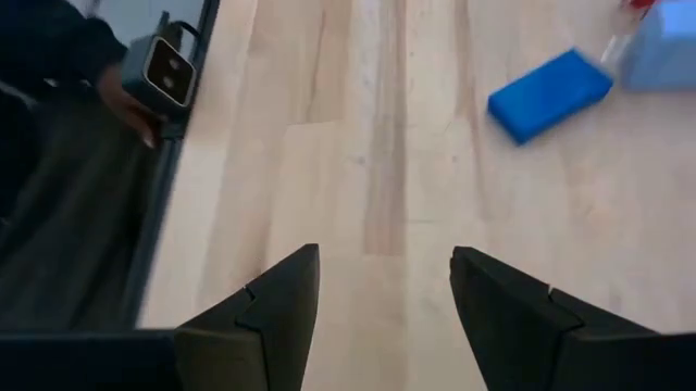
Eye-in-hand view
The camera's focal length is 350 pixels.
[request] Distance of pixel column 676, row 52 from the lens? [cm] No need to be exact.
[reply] 18
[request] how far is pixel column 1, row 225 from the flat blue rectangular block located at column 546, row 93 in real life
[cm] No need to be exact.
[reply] 53
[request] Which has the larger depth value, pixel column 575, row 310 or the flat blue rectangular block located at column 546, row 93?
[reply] flat blue rectangular block located at column 546, row 93
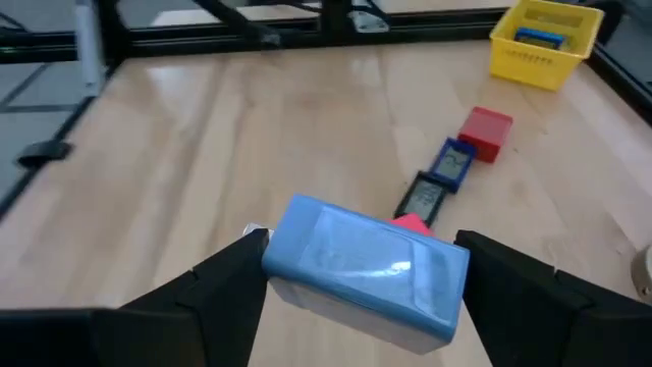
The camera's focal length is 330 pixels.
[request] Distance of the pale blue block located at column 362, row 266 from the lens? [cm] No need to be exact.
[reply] 9
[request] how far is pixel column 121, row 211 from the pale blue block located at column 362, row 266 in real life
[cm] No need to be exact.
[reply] 33
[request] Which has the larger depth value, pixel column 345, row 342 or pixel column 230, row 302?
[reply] pixel column 345, row 342
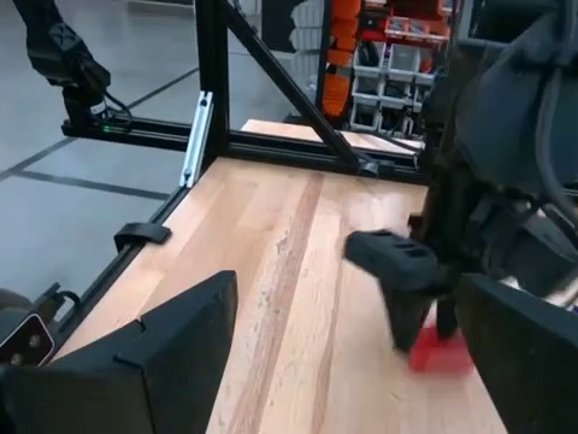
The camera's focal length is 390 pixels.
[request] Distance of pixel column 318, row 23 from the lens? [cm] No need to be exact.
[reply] 237
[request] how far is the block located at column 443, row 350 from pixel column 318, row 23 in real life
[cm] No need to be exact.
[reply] 242
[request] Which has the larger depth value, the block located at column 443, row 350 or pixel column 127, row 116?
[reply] pixel column 127, row 116
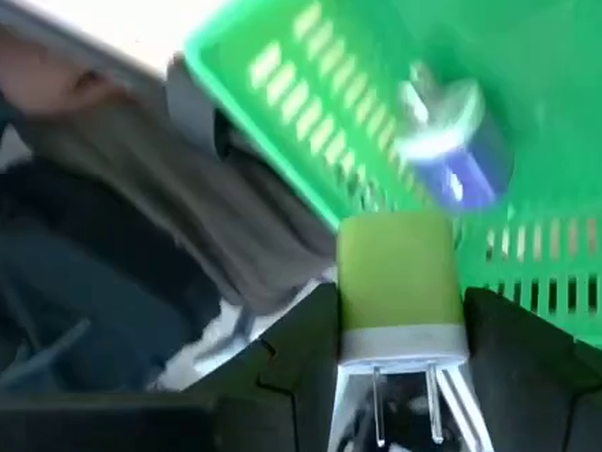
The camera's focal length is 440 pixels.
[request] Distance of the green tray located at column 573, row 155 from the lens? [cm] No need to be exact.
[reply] 15
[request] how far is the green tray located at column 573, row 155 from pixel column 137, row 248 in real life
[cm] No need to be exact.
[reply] 39
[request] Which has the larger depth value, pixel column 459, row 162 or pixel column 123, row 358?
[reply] pixel column 123, row 358
